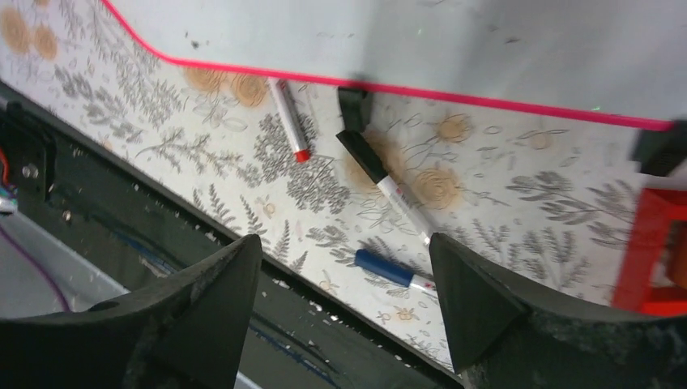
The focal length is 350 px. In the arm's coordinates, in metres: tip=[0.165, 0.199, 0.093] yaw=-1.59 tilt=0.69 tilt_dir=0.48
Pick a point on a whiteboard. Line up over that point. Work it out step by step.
Whiteboard: pixel (587, 56)
Going straight down, the gripper lands at: (396, 190)
Offset right in the picture ≈ 0.086 m
Offset up in the picture ≈ 0.074 m
Picture right, in the arm's axes = (cos(yaw), sin(yaw)) = (cos(-1.59), sin(-1.59)) = (-0.019, -1.000)
Picture up, in the arm's axes = (-sin(yaw), cos(yaw)) = (1.000, -0.019)
Move = offset right × picture right + offset up × picture up = 0.086 × (-0.019, -1.000) + 0.074 × (1.000, -0.019) = (0.072, -0.087) m
New position = tip + move = (0.165, 0.199) + (0.072, -0.087) = (0.237, 0.112) m
Length of the move = √(0.072² + (-0.087)²) = 0.113 m
Lined up to begin with (within 0.02 m)? 0.113 ≥ 0.02, so no
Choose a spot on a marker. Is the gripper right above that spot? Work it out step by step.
Marker: pixel (278, 84)
Going straight down, the gripper lands at: (396, 190)
Offset right in the picture ≈ -0.081 m
Offset up in the picture ≈ 0.067 m
Picture right, in the arm's axes = (cos(yaw), sin(yaw)) = (cos(-1.59), sin(-1.59)) = (-0.019, -1.000)
Picture up, in the arm's axes = (-sin(yaw), cos(yaw)) = (1.000, -0.019)
Move = offset right × picture right + offset up × picture up = -0.081 × (-0.019, -1.000) + 0.067 × (1.000, -0.019) = (0.069, 0.080) m
New position = tip + move = (0.165, 0.199) + (0.069, 0.080) = (0.234, 0.279) m
Length of the move = √(0.069² + 0.080²) = 0.106 m
Lined up (within 0.02 m)? 0.106 ≥ 0.02, so no
